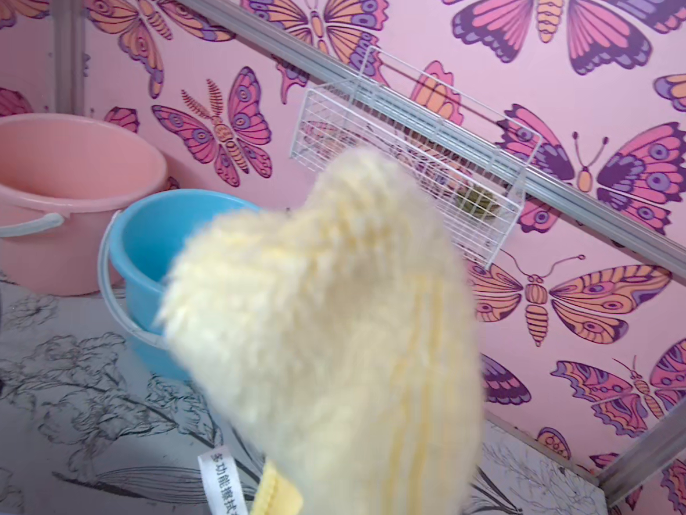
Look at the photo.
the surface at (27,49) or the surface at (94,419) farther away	The surface at (27,49).
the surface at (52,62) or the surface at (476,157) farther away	The surface at (52,62).
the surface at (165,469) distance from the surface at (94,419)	11 centimetres.
